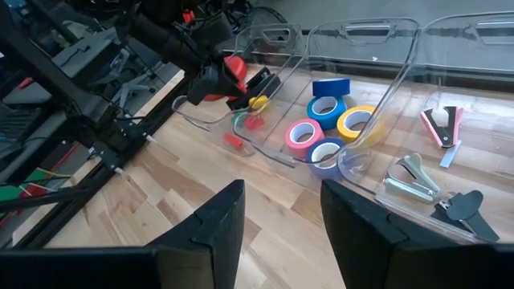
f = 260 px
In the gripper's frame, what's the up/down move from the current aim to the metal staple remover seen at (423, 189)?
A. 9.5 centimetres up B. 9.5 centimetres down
B
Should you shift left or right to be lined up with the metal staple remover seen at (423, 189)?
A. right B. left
A
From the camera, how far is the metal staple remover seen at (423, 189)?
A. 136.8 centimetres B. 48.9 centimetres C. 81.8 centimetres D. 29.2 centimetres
D
